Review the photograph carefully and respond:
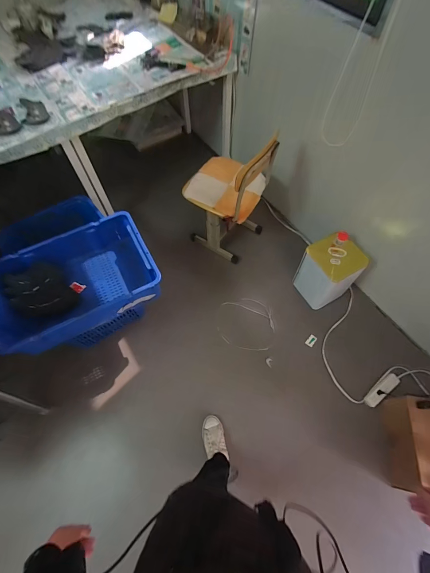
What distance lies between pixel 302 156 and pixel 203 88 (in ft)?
3.836

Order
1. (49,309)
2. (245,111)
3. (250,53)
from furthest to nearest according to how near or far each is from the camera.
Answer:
(245,111) > (250,53) > (49,309)

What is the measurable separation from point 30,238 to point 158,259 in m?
0.871

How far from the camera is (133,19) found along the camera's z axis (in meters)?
1.907

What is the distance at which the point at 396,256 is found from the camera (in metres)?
1.590

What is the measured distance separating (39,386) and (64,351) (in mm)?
217

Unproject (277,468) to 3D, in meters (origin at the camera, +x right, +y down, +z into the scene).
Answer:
(0.402, 1.178, 1.848)

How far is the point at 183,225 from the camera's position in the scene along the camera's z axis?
85.78 inches

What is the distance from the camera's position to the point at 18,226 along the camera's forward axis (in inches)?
62.04

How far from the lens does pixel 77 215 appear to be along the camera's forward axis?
68.15 inches

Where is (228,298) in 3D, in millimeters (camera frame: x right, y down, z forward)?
(103, 87, 2115)

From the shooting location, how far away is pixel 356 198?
1.612 m

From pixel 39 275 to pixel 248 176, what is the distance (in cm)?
104.9

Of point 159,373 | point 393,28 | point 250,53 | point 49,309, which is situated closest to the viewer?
point 393,28

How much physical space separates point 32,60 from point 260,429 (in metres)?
2.647

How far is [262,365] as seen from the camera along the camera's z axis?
1.990 m

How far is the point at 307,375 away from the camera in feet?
5.922

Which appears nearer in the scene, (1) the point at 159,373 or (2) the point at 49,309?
(2) the point at 49,309

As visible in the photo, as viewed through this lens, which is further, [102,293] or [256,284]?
[256,284]

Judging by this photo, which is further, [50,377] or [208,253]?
[208,253]

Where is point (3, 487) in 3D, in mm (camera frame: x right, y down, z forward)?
(-1135, 1080, 1533)

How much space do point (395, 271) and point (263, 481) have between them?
5.051 ft

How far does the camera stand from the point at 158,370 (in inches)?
85.32
